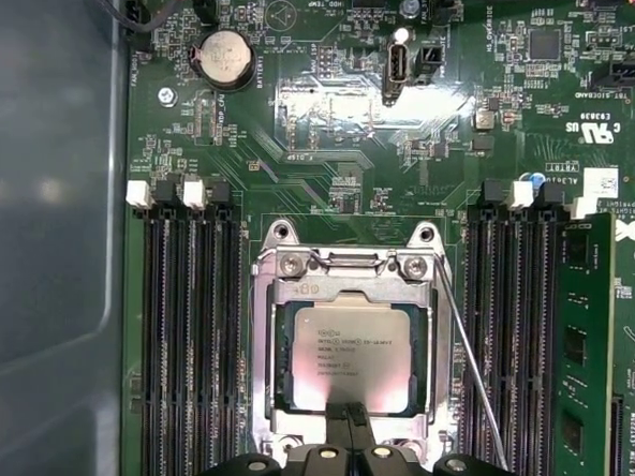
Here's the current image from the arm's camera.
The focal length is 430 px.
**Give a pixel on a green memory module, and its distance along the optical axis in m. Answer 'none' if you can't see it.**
(x=578, y=347), 0.14 m

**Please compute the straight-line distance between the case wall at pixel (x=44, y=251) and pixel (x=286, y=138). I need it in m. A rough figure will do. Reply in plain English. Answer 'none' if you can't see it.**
Roughly 0.09 m in a straight line.

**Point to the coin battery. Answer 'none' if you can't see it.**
(x=224, y=60)

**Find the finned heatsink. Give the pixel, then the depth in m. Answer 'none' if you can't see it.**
none

